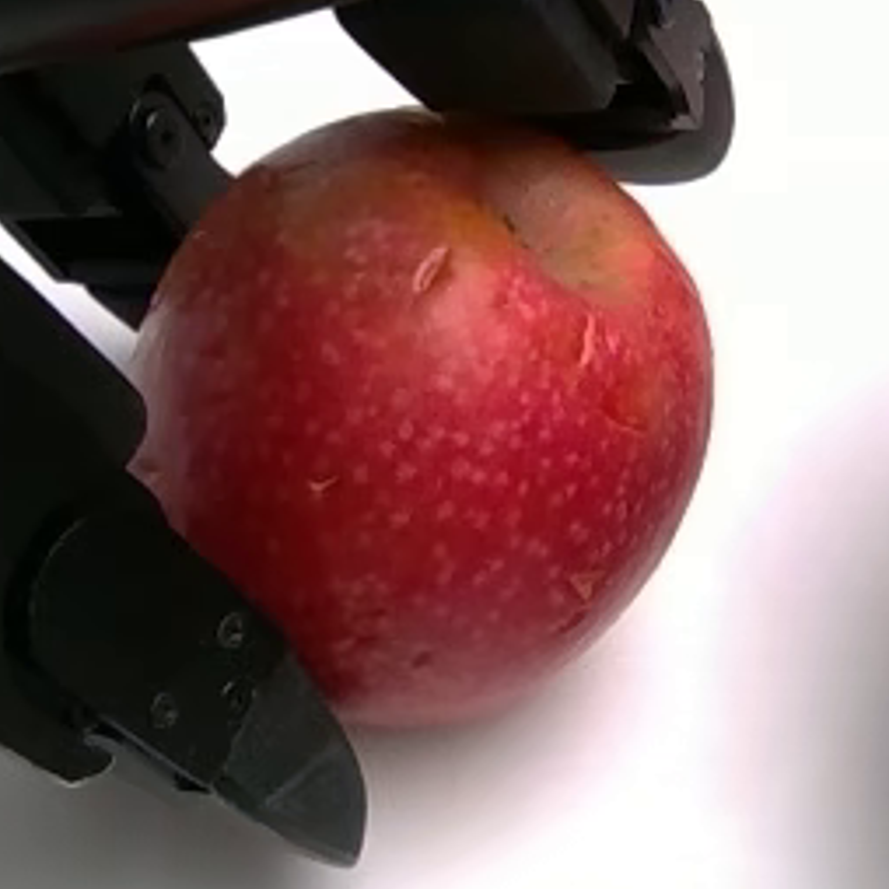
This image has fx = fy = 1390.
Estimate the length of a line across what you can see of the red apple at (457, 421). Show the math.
Actual span ≈ 5.8 cm
Edges: (243, 177), (621, 609)
Span in the image = √((621 - 243)² + (609 - 177)²) = 574 px
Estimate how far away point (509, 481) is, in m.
0.126
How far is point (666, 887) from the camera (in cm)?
15.2
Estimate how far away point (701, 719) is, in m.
0.169
